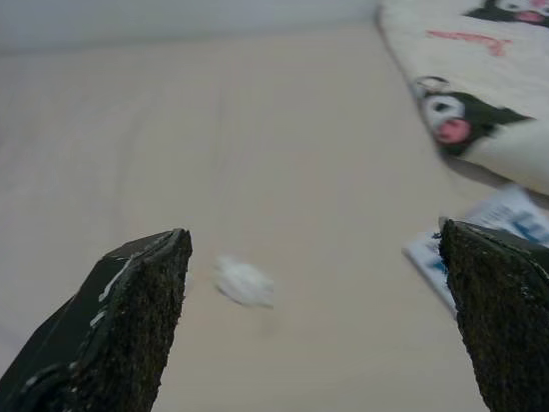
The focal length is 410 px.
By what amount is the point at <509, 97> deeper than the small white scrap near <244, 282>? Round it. 15 centimetres
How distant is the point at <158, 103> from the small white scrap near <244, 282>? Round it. 47 centimetres
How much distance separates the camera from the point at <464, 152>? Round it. 53 centimetres
